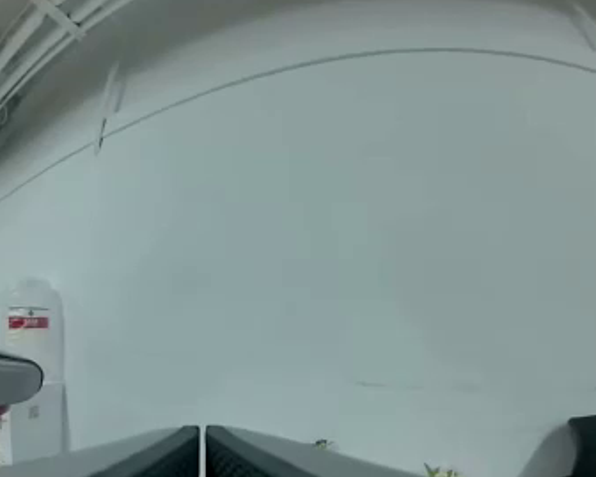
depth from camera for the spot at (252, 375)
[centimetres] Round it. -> 72
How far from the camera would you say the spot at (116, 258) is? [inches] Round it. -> 38
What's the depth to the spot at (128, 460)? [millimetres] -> 51
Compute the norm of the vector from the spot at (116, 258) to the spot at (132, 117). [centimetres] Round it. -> 80
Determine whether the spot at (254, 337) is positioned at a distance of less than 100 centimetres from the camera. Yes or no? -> yes
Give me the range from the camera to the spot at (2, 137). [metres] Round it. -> 1.84
